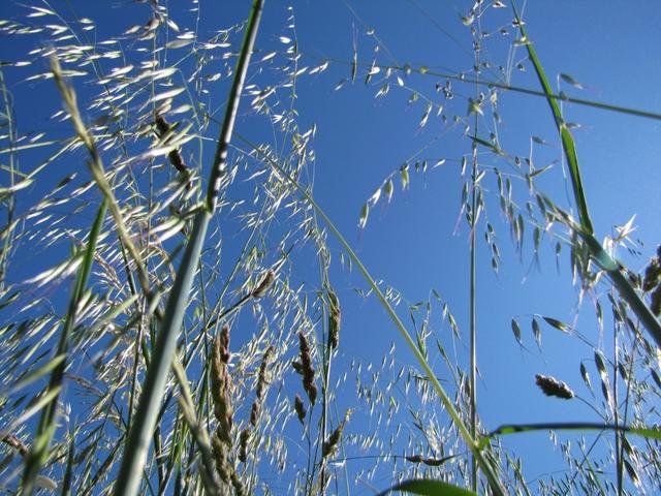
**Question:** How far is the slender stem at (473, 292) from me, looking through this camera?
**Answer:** approx. 52.4 centimeters

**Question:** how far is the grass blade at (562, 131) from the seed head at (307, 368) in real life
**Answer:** approx. 24.5 centimeters

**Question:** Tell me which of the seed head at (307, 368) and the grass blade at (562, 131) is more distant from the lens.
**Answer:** the seed head

